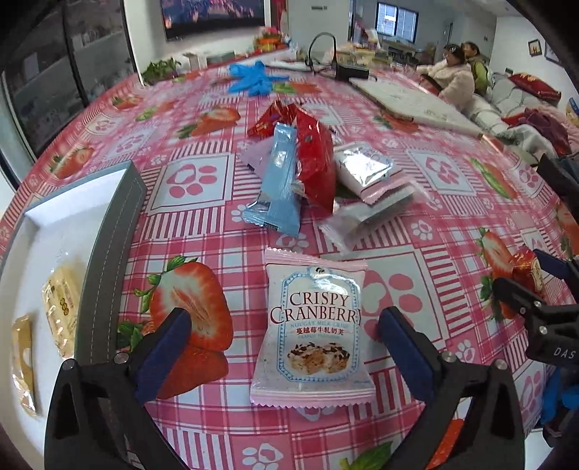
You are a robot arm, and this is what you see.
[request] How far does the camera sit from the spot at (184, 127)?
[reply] Approx. 9.1 inches
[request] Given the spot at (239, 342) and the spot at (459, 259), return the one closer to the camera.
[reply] The spot at (239, 342)
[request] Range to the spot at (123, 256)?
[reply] Approx. 4.8 inches
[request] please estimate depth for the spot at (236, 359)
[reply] Approx. 3.9 inches
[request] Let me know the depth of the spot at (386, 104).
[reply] Approx. 10.1 inches
